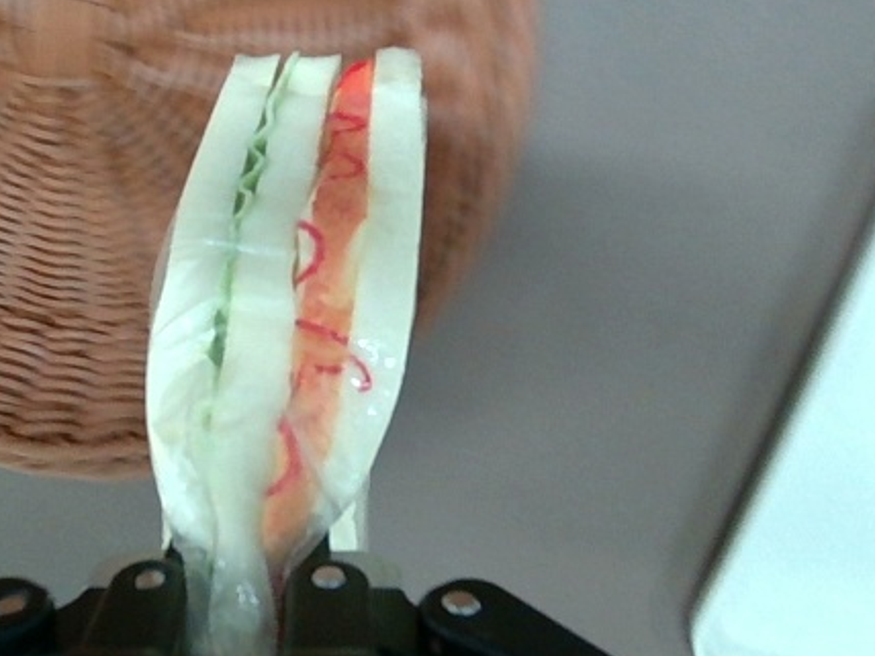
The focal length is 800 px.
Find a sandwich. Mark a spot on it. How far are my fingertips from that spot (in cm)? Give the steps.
Where the fingertips would meet: pixel (263, 516), depth ~ 16.3 cm
Sandwich: pixel (287, 313), depth ~ 15.3 cm
Forward = object depth - fingertip depth = 15.3 - 16.3 = -1.0 cm
Right of the fingertips ~ 0.5 cm
Down from the fingertips ~ -4.2 cm
Distance = sqrt(forward**2 + right**2 + down**2) = sqrt((-1.0)**2 + 0.5**2 + (-4.2)**2) = 4.3 cm
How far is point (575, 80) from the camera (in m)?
0.268
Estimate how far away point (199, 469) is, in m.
0.139
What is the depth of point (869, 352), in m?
0.287
